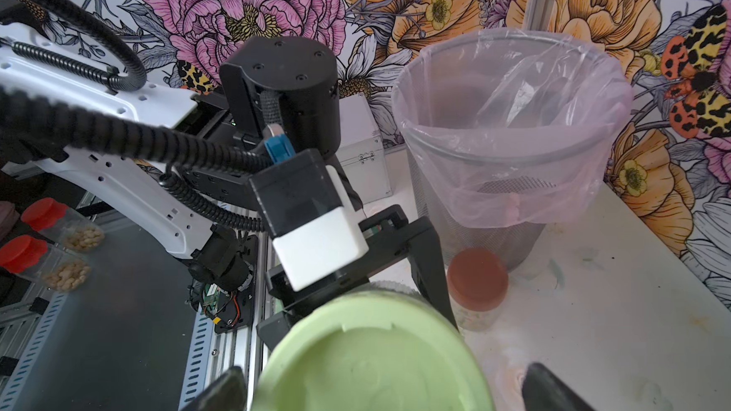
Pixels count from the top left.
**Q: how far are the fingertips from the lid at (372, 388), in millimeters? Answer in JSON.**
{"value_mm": 10}

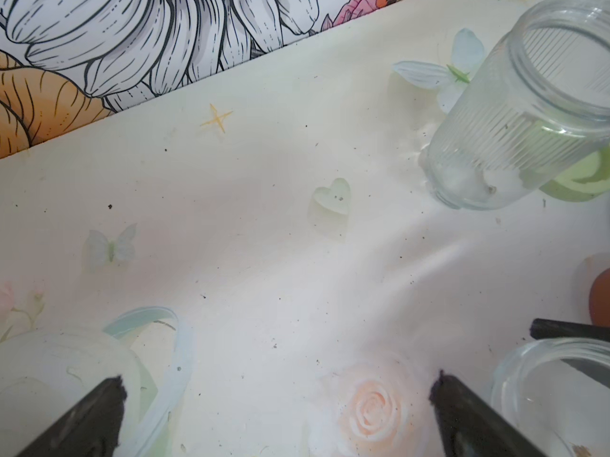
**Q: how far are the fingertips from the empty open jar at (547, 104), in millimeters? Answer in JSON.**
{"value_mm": 183}

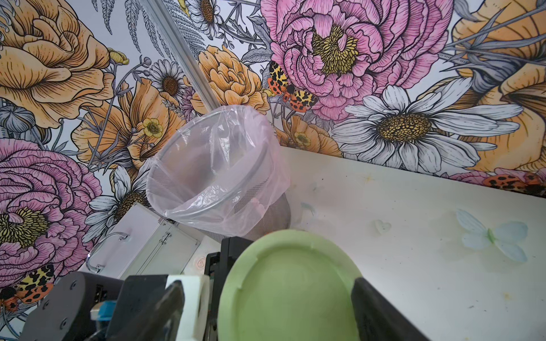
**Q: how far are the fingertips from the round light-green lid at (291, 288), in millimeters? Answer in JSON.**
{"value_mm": 15}

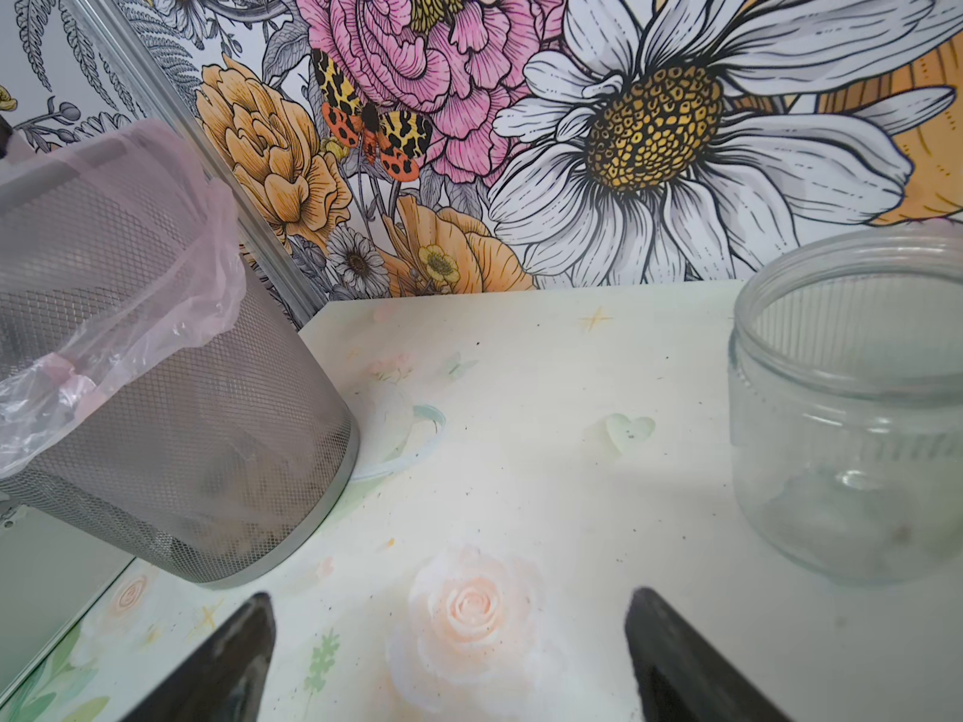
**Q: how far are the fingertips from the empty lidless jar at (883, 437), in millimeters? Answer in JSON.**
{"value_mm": 135}

